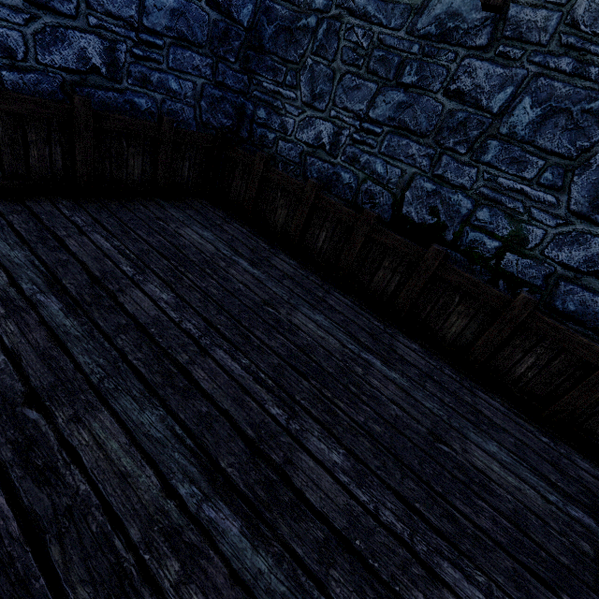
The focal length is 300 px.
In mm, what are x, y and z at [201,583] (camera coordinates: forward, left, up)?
(1321, 431, -1253)

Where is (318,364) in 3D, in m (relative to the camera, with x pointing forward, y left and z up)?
(2.77, -0.18, -0.60)

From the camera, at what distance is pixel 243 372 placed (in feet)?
7.76

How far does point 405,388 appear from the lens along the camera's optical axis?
291 centimetres

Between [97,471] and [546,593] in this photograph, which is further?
[546,593]

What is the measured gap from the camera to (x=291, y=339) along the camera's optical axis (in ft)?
9.57

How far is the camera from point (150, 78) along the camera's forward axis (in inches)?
144

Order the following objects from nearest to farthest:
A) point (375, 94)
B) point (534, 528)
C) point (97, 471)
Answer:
point (97, 471), point (534, 528), point (375, 94)

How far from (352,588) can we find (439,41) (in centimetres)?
472

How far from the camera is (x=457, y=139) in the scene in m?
3.36

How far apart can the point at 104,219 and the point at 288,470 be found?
3.40 meters

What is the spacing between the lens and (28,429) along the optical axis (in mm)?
1563

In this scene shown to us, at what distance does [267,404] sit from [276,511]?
684 mm

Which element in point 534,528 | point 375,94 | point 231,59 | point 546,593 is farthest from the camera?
point 231,59

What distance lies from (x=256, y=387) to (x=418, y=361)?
6.51ft

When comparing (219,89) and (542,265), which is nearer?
(542,265)

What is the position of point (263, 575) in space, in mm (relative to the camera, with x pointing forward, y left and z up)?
(1417, 170, -1304)

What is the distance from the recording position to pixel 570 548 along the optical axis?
211 cm

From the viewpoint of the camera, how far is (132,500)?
4.83ft

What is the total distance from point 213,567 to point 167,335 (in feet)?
5.07

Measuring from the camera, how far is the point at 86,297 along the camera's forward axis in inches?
95.9

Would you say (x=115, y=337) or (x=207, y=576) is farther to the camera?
(x=115, y=337)

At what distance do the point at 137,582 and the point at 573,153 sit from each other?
4.49 metres
